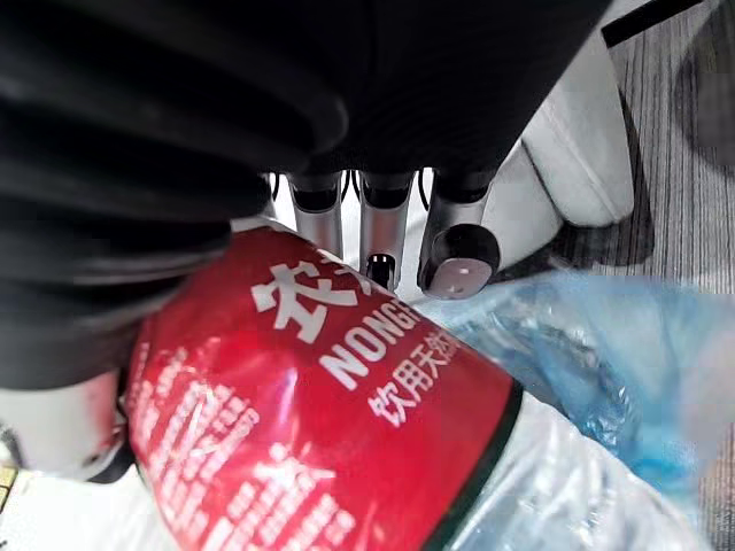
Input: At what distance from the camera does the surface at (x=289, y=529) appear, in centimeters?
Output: 6.4 cm.
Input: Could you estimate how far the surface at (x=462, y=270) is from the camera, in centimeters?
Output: 11.4 cm.
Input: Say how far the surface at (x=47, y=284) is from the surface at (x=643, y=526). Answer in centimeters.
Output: 11.4 cm.
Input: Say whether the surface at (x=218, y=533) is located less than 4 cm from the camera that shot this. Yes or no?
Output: No.
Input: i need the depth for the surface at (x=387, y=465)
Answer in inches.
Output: 2.4 in.
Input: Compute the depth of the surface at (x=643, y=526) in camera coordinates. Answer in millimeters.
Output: 68 mm.
